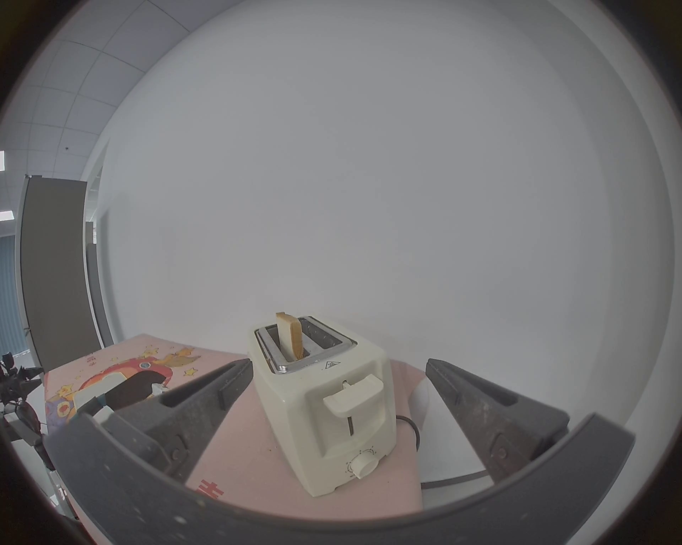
In this image, the depth of pixel (325,121) is roughly 37.0 cm.
Pixel (339,440) has a depth from the camera of 13.4 cm.
The estimated depth of pixel (211,195) from the camera is 45.4 cm.
Taking depth into account, pixel (325,121) and pixel (211,195) are 38.4 cm apart.
Pixel (233,248) appears at a camera distance of 45.5 cm.
The camera is separated from pixel (196,335) by 52.3 cm.
